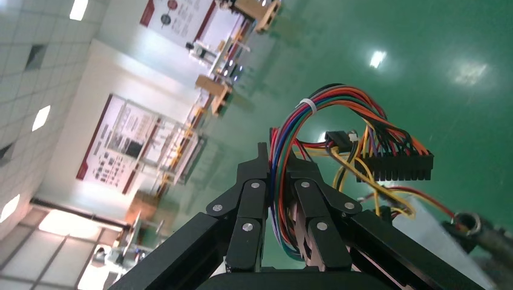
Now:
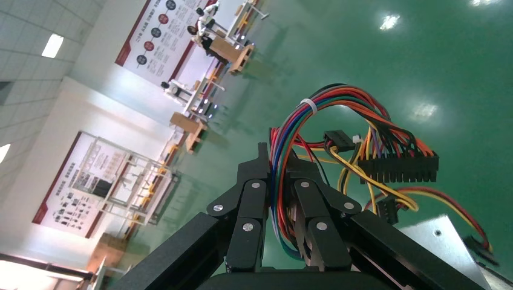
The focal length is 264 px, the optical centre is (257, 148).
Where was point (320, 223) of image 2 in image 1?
on the gripper
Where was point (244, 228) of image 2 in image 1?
on the gripper
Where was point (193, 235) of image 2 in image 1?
on the gripper
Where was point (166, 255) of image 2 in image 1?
on the gripper
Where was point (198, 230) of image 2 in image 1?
on the gripper
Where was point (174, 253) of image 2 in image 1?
on the gripper
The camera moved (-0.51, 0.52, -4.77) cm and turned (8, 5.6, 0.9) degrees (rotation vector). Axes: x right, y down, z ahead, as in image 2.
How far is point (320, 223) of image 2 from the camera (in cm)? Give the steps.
Same point in image 1: it moves with the camera, so can't triangulate
Depth ≈ 9.5 cm
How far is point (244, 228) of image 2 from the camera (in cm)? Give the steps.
Same point in image 1: it moves with the camera, so can't triangulate
Depth ≈ 9.4 cm
